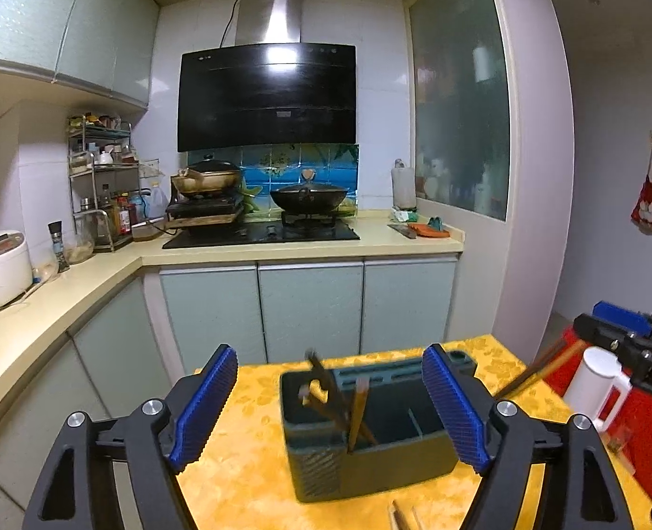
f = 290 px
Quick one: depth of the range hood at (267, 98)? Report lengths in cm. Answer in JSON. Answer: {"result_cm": 116.5}
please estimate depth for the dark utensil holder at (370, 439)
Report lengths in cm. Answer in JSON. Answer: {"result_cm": 23.4}
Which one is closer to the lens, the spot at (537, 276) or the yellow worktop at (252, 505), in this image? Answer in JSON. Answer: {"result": "yellow worktop at (252, 505)"}
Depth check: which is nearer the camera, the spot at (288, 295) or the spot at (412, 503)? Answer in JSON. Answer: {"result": "spot at (412, 503)"}
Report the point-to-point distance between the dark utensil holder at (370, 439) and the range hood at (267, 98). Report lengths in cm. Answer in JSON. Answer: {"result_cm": 134.8}
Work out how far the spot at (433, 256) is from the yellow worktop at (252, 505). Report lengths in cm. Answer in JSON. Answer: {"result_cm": 97.4}
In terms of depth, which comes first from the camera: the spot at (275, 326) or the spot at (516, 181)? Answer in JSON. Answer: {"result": "spot at (516, 181)"}
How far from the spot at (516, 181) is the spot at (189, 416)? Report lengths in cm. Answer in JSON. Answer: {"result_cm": 91.1}
